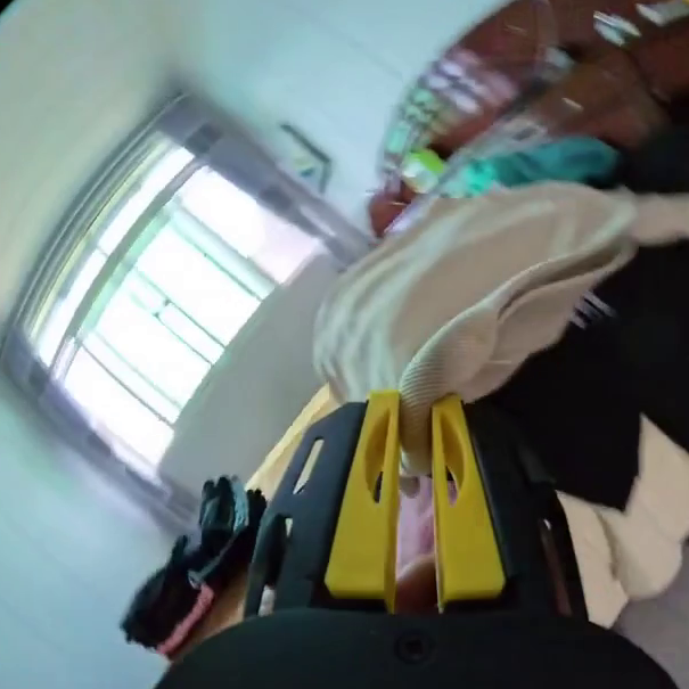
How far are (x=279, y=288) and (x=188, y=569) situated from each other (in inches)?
80.95

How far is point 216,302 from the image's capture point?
2647 mm

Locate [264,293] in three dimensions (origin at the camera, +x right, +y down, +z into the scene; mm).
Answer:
(-666, -432, 2664)

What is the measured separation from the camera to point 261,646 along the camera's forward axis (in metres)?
0.04

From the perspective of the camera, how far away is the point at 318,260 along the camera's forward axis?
101.97 inches

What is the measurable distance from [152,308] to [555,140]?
2958mm

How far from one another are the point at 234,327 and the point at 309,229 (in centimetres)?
98.9

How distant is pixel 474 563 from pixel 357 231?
2696mm

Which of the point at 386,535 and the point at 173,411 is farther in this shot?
the point at 173,411

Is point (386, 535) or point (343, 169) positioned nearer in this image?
point (386, 535)

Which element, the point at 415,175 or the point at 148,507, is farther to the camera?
the point at 148,507

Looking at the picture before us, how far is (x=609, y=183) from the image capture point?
1.366 feet

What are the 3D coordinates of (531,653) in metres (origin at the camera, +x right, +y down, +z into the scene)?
(0.027, 0.049, 0.028)

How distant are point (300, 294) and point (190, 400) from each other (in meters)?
1.23

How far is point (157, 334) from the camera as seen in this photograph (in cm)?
261.0

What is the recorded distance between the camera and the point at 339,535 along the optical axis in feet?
0.21

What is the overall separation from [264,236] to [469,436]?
281.5cm

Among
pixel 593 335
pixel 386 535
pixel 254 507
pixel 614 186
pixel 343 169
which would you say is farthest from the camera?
pixel 343 169

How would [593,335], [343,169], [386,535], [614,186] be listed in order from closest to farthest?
[386,535] → [593,335] → [614,186] → [343,169]

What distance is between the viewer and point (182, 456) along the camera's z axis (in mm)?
2443

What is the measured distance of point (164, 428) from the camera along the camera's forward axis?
2.55m

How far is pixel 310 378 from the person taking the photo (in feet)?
8.23

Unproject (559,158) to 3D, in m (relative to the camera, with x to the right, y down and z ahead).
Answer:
(0.408, -0.413, 0.508)
